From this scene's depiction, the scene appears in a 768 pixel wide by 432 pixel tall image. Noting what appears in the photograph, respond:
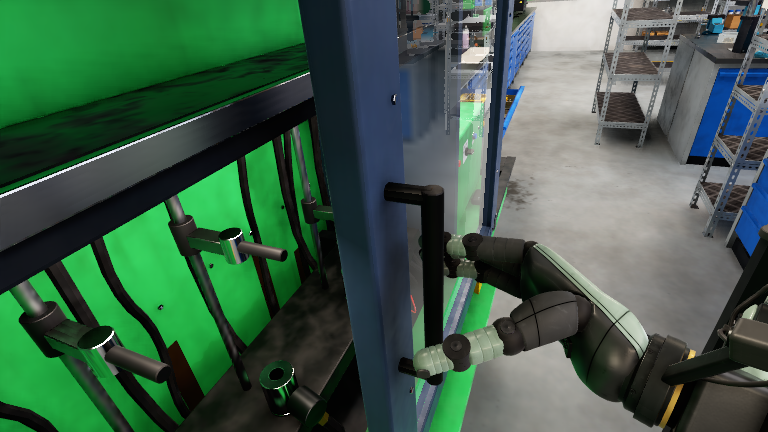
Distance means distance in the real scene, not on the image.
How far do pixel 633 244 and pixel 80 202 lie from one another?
2965 millimetres

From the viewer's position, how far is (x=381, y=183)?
0.358 m

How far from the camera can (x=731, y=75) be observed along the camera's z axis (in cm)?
303.5

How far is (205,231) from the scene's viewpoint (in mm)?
529

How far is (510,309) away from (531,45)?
27.584 ft

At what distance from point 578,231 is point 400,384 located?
2590 mm

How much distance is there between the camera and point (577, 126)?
4.513 metres

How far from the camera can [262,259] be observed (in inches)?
36.13

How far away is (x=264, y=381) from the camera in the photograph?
63.4 cm

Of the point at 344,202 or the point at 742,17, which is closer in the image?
the point at 344,202

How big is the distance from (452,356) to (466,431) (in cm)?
153.8

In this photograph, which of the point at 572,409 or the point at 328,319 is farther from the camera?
the point at 572,409

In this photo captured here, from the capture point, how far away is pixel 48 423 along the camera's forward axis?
21.18 inches

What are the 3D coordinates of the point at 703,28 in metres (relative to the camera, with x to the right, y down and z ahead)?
(6.186, -3.630, 7.556)

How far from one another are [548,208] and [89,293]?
297.3cm

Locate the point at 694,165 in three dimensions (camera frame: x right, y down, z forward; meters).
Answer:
(2.752, -0.448, 3.459)

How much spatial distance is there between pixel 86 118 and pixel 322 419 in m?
0.602

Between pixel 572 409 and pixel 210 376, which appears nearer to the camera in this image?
pixel 210 376

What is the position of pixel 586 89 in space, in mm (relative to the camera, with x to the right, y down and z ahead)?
(3022, -1888, 5824)

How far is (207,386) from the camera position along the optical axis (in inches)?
34.55

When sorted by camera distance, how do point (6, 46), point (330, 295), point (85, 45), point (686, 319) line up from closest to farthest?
point (6, 46) < point (85, 45) < point (330, 295) < point (686, 319)

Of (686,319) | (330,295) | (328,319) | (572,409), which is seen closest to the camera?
(328,319)

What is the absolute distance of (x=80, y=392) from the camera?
621mm
